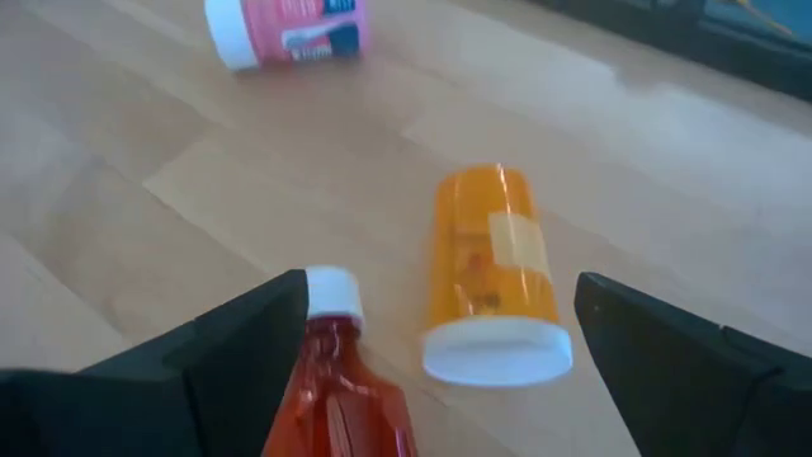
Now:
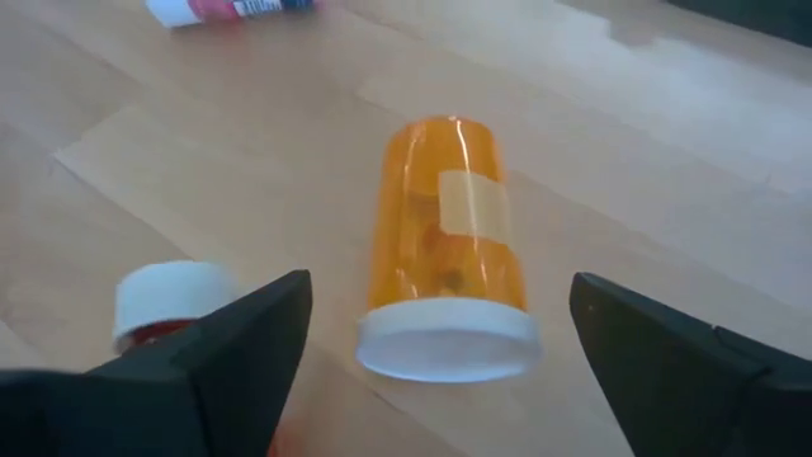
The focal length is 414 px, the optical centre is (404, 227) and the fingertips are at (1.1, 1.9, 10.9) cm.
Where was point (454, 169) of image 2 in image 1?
[499, 211]
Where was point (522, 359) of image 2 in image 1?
[557, 366]
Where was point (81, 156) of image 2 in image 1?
[164, 186]
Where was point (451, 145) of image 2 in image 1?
[496, 190]
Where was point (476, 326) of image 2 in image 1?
[522, 338]
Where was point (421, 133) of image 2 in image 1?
[470, 179]
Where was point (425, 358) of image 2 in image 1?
[480, 365]
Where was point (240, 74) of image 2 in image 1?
[297, 115]
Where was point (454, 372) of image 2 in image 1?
[503, 377]
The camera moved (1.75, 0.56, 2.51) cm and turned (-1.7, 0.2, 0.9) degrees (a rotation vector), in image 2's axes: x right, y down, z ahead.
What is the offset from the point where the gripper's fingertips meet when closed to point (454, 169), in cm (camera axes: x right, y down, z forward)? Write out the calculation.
Same point in image 1: (499, 211)
Lens distortion: small
With the camera's turn undone = (499, 211) rotated by (1.7, -0.2, -0.9) degrees = (497, 197)
Disparity in x = 497 - 454 = 43 px
Pixels from centre = 497 - 404 = 93 px
Depth = (focal length * move right - pixels from centre * move ahead) / disparity = (414 * 1.75 - 93 * 2.51) / 43 = (724.5 - 233.43) / 43 = 491.07 / 43 = 11.4 cm
Right of the camera = (x - centre x) * depth / focal length = (454 - 404) * 11.4 / 414 = 1.4 cm
Down from the camera = (y - centre y) * depth / focal length = (169 - 227) * 11.4 / 414 = -1.6 cm
From the fingertips = (right, down, depth) - fingertips = (1.4, -1.6, 11.4) - (1.1, 1.9, 10.9) = (0.3, -3.5, 0.5) cm
Is that point where the fingertips would close? no
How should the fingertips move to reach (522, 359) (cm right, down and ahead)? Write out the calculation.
Same point in image 1: (557, 366)
Lens distortion: small
With the camera's turn undone = (557, 366) rotated by (1.7, -0.2, -0.9) degrees = (556, 350)
Disparity in x = 556 - 522 = 34 px
Pixels from centre = 556 - 404 = 152 px
Depth = (focal length * move right - pixels from centre * move ahead) / disparity = (414 * 1.75 - 152 * 2.51) / 34 = (724.5 - 381.52) / 34 = 342.98 / 34 = 10.1 cm
Right of the camera = (x - centre x) * depth / focal length = (522 - 404) * 10.1 / 414 = 2.9 cm
Down from the camera = (y - centre y) * depth / focal length = (359 - 227) * 10.1 / 414 = 3.2 cm
From the fingertips = (right, down, depth) - fingertips = (2.9, 3.2, 10.1) - (1.1, 1.9, 10.9) = (1.8, 1.3, -0.8) cm
Is that point where the fingertips would close? maybe
